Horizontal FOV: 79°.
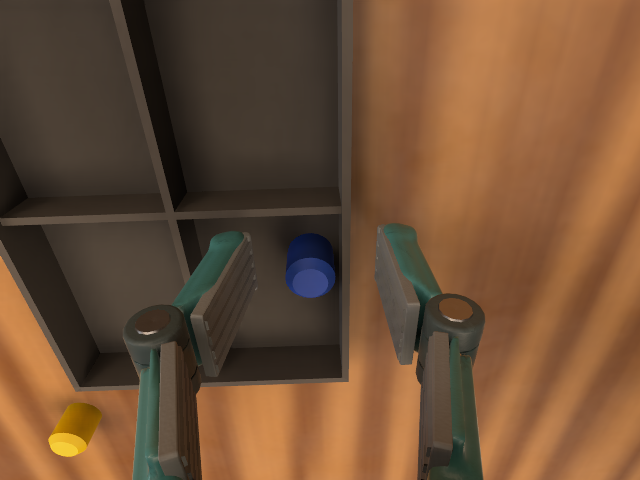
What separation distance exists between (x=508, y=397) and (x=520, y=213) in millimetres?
126

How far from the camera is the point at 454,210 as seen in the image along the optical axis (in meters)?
0.166

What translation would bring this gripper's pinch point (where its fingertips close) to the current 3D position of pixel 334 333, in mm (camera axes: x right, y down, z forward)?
(11, 35, 63)

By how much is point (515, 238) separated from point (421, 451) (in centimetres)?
12.0

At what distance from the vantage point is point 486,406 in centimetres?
23.7

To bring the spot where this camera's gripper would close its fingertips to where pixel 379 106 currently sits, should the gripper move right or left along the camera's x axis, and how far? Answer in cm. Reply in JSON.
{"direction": "right", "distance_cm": 2.5}

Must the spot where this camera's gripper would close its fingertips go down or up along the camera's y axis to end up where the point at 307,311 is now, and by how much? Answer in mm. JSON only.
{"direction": "down", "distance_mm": 23}

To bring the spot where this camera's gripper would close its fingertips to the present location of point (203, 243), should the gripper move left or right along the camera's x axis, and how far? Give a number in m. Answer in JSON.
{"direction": "left", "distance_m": 0.047}

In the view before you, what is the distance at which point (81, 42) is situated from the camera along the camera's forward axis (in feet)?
0.419

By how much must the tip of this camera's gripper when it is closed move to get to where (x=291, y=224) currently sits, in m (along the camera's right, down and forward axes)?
(-0.008, -0.019, 0.029)

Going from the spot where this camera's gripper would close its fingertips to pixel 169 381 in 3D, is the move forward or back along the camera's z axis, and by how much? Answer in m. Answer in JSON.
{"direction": "back", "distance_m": 0.051}

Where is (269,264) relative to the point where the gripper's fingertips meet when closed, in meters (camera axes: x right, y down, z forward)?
(-0.019, -0.001, 0.040)

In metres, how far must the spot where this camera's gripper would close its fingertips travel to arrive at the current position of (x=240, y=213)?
0.034

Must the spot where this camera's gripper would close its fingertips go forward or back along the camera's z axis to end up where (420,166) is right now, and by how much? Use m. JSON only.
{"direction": "forward", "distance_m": 0.020}

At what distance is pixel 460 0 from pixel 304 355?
162 millimetres

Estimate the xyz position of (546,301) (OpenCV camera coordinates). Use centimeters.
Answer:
(11.2, 3.0, 19.4)

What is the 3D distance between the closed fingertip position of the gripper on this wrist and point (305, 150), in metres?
0.048

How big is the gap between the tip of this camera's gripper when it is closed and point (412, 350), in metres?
0.043

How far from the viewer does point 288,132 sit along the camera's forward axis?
144 millimetres

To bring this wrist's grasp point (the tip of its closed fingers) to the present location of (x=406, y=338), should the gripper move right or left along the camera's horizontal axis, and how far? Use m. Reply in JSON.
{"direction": "right", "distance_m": 0.028}
